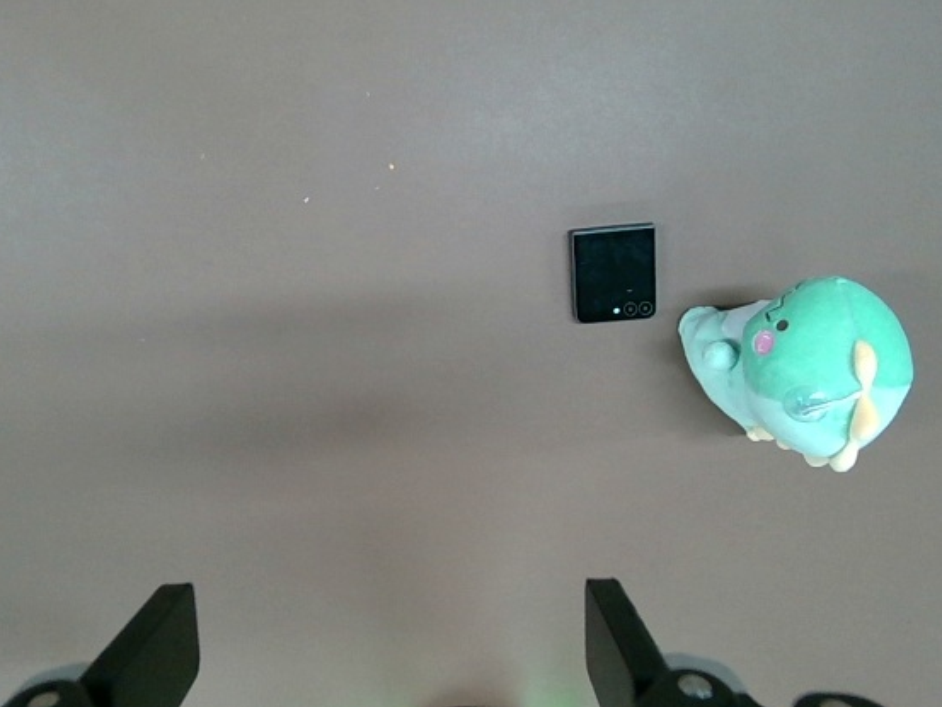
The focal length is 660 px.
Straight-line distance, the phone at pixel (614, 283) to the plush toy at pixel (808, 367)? about 188 mm
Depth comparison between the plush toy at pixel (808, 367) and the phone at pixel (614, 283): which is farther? the phone
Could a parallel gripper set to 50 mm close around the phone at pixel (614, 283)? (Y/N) N
